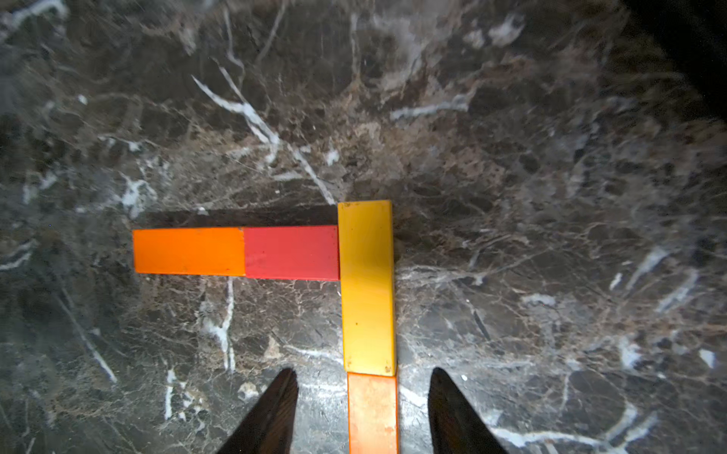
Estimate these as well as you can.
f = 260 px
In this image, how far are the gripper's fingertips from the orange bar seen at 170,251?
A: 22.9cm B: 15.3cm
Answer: B: 15.3cm
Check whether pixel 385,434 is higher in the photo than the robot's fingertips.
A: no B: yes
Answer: A: no
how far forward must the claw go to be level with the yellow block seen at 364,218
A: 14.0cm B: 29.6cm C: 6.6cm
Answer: C: 6.6cm
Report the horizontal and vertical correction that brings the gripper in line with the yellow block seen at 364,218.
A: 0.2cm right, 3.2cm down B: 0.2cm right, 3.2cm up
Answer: B: 0.2cm right, 3.2cm up
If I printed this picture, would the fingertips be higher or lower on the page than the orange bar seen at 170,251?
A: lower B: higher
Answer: A: lower
